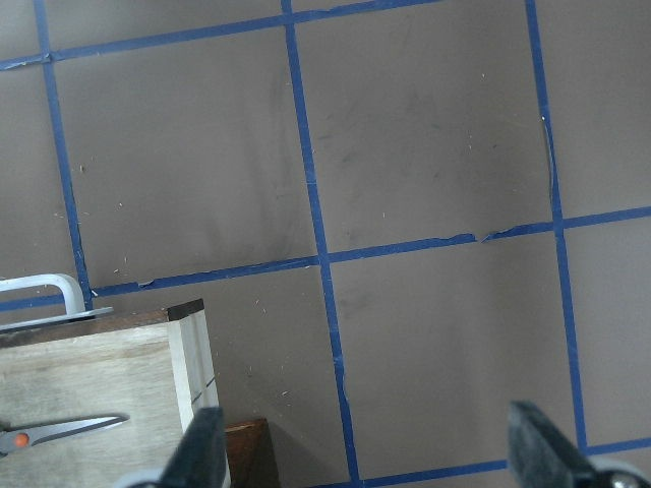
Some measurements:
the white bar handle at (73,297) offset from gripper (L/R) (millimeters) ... left by 227
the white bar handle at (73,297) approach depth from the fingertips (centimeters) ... 23.3
